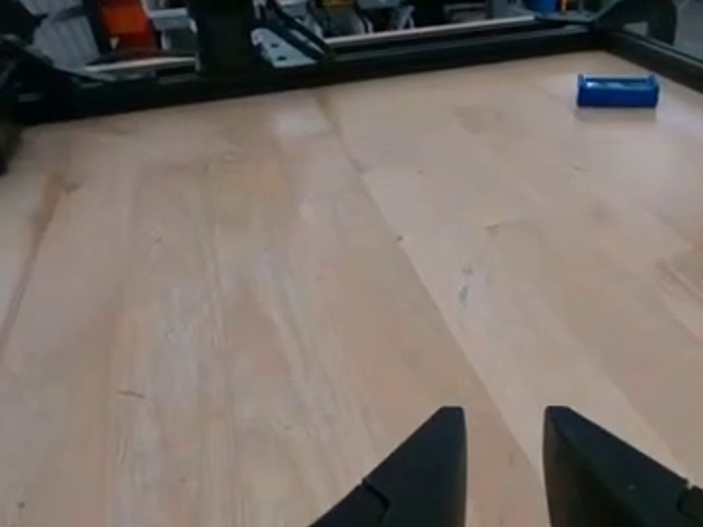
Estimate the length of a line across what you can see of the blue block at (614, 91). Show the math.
True span ~ 6.3 cm
Edges: (576, 91), (659, 91)
Span in pixels = 659 - 576 = 83 px
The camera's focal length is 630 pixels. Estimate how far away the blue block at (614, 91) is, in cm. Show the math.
Distance from the camera = focal length * true span / span in pixels = 630 * 6.3 / 83 = 47.8 cm
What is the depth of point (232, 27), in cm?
53.2
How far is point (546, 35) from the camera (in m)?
0.610
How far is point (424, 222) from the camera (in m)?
0.353
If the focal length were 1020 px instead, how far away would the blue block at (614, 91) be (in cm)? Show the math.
Distance from the camera = focal length * true span / span in pixels = 1020 * 6.3 / 83 = 77.4 cm
